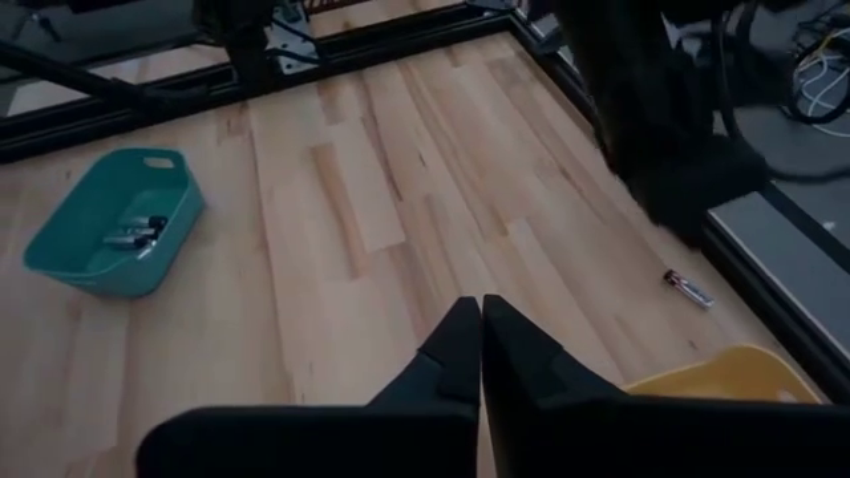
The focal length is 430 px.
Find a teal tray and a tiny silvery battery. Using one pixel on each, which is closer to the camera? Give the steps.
Teal tray: pixel (137, 183), depth ≈ 47.6 cm
Tiny silvery battery: pixel (674, 279), depth ≈ 37.9 cm
Compare the depths: 37.9 < 47.6
Closer: tiny silvery battery
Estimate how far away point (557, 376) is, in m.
0.07
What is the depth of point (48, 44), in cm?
225.2
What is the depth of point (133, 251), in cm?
44.1
